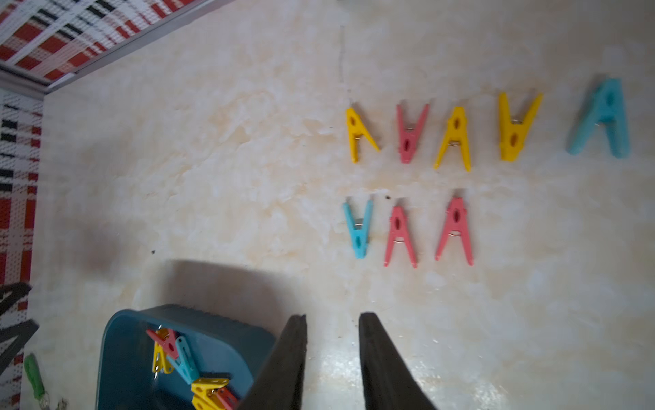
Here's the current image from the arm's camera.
If the photo were rotated 360 degrees, which side would the yellow plastic clothespin at 455,137 end up on, left or right? right
Is the right half of the image free of the red clothespin at 455,227? no
If a level laser beam moves downward across the image from its top, which of the yellow plastic clothespin at 455,137 or the red clothespin at 455,227 does it cross first? the yellow plastic clothespin
Drag the red clothespin at 455,227 horizontally toward the nearest side edge of the frame. Which of its sides is at the front, right or left? right
